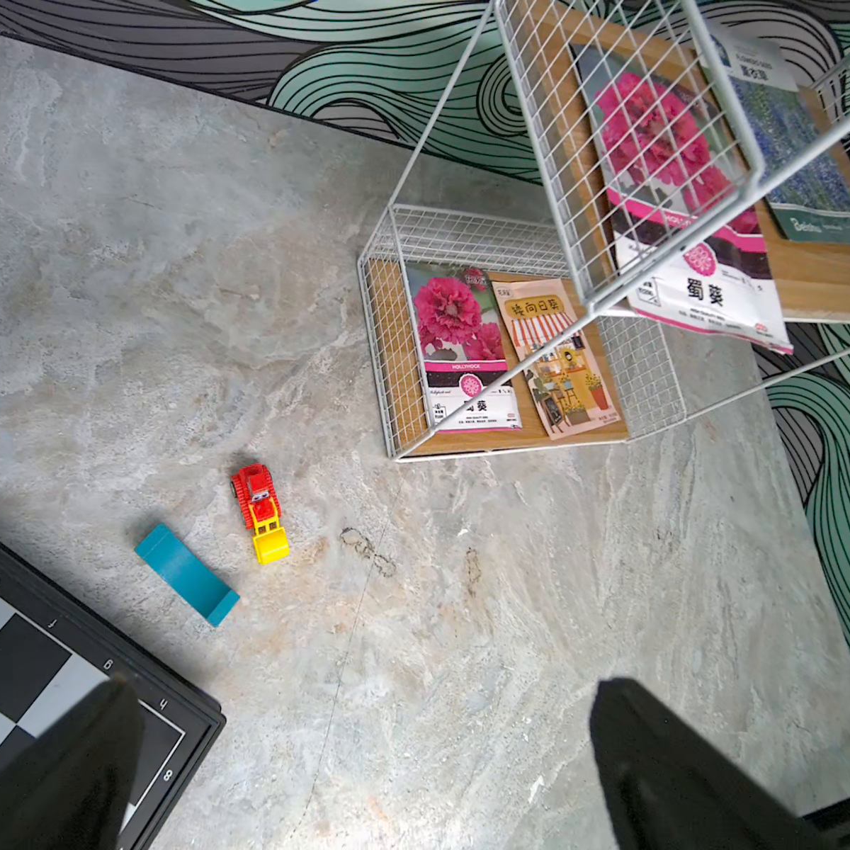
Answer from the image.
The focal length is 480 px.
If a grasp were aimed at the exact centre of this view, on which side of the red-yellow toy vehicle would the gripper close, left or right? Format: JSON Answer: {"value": "right"}
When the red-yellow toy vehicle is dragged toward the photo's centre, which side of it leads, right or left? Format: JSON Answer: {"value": "right"}
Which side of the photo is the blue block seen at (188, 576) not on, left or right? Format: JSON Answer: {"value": "right"}
